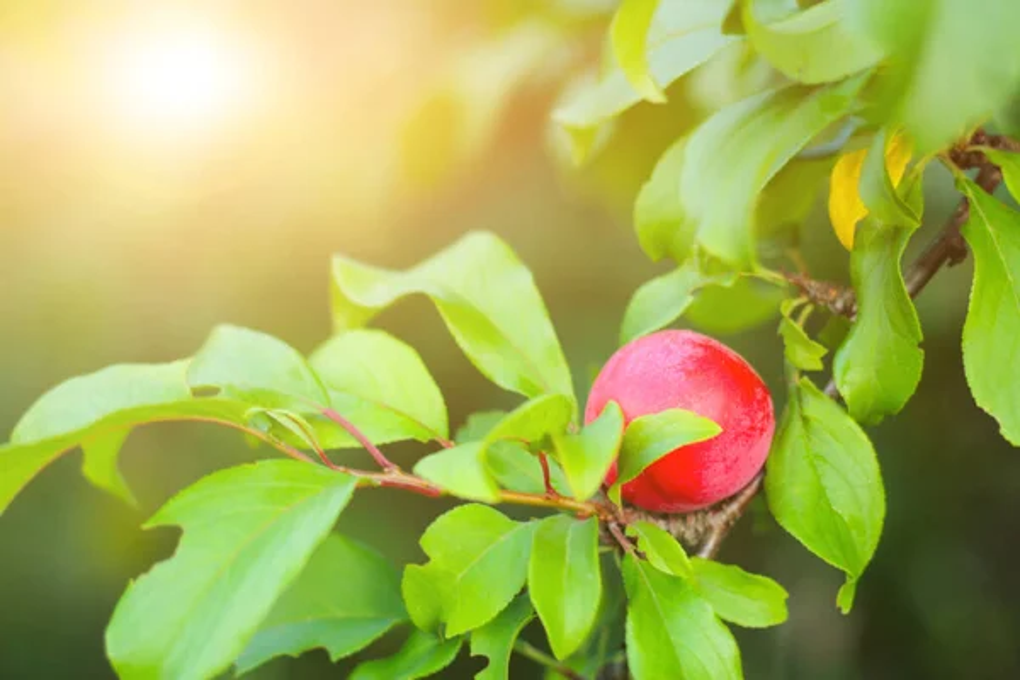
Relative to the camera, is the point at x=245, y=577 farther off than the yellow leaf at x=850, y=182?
no

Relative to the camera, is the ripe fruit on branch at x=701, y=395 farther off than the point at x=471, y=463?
yes

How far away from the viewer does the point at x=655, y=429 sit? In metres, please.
approx. 0.364 m

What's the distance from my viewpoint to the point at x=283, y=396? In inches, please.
approx. 15.0 in

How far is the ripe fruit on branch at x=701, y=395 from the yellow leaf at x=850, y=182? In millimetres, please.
approx. 72 mm

